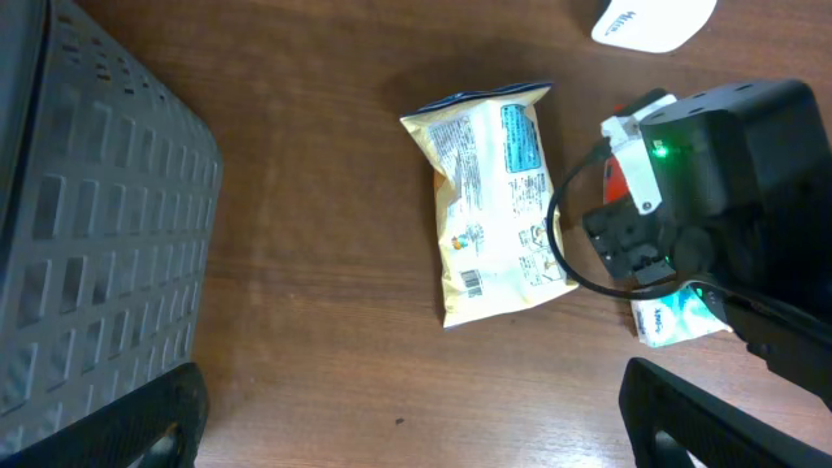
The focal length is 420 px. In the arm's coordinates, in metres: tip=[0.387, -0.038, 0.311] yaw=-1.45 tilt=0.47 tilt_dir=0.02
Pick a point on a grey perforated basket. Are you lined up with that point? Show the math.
Grey perforated basket: at (111, 164)
Going straight down, the gripper lands at: (401, 274)
Offset right in the image ~ -0.151 m
Offset up in the image ~ 0.071 m
Image right, in the arm's axes = (cos(yaw), sin(yaw)) = (cos(-1.45), sin(-1.45)) = (0.121, -0.993)
Image up, in the arm's axes = (-sin(yaw), cos(yaw)) = (0.993, 0.121)
Move = offset right * image right + offset up * image up = -0.151 * (0.121, -0.993) + 0.071 * (0.993, 0.121) = (0.052, 0.159) m
Target = tip + move = (0.387, -0.038) + (0.052, 0.159) = (0.439, 0.121) m
Length of the move = sqrt(0.052**2 + 0.159**2) = 0.167 m
Lined up (within 0.02 m)? 0.167 >= 0.02, so no
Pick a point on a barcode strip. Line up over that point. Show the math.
Barcode strip: at (472, 280)
Going straight down, the gripper lands at: (401, 274)
Offset right in the image ~ 0.065 m
Offset up in the image ~ -0.003 m
Image right, in the arm's axes = (cos(yaw), sin(yaw)) = (cos(-1.45), sin(-1.45)) = (0.121, -0.993)
Image up, in the arm's axes = (-sin(yaw), cos(yaw)) = (0.993, 0.121)
Move = offset right * image right + offset up * image up = 0.065 * (0.121, -0.993) + (-0.003) * (0.993, 0.121) = (0.005, -0.065) m
Target = tip + move = (0.387, -0.038) + (0.005, -0.065) = (0.392, -0.103) m
Length of the move = sqrt(0.005**2 + (-0.065)**2) = 0.065 m
Lined up before moving (within 0.02 m)? 0.065 >= 0.02, so no
